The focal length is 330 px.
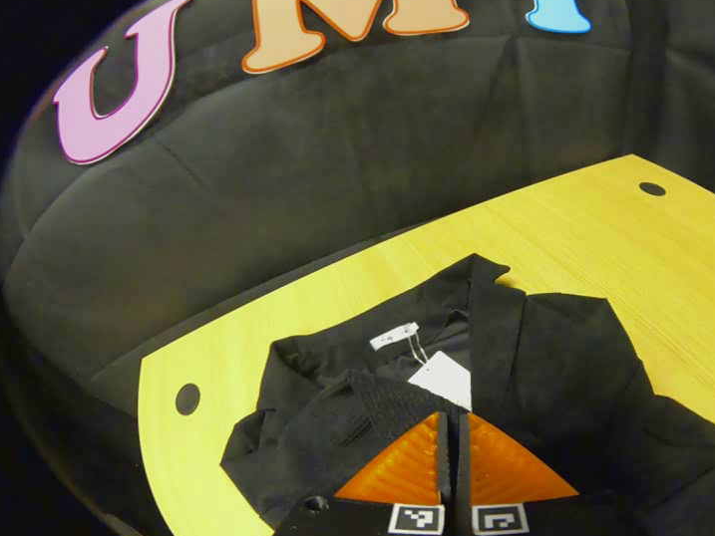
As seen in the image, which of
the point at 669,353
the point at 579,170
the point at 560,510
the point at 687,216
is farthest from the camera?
the point at 579,170

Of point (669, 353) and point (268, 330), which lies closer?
point (669, 353)

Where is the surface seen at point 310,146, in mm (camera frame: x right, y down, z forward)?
(-77, -192, 420)

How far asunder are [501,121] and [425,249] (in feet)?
0.950

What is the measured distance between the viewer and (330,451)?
218 millimetres

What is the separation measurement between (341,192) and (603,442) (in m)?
0.472

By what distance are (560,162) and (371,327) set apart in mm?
497

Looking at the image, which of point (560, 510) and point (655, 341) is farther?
point (655, 341)

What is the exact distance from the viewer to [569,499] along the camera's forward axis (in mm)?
48

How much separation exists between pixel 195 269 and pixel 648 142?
3.037 feet

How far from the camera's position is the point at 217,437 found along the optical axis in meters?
0.288

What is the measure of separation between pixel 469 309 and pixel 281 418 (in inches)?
8.39

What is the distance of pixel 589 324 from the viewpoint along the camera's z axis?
214 millimetres

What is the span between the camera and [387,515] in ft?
0.193

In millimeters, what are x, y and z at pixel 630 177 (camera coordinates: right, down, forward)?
(466, -201, 385)

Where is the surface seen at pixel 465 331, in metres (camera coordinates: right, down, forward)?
(0.098, 0.067, 0.274)

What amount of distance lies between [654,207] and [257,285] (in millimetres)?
655

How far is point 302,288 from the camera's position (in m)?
0.425

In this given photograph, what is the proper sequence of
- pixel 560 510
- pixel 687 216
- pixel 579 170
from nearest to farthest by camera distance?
1. pixel 560 510
2. pixel 687 216
3. pixel 579 170

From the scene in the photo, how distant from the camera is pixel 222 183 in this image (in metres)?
0.417

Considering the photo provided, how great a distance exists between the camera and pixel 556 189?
418 mm

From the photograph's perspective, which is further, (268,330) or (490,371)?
(268,330)

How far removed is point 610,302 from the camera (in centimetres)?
24.2
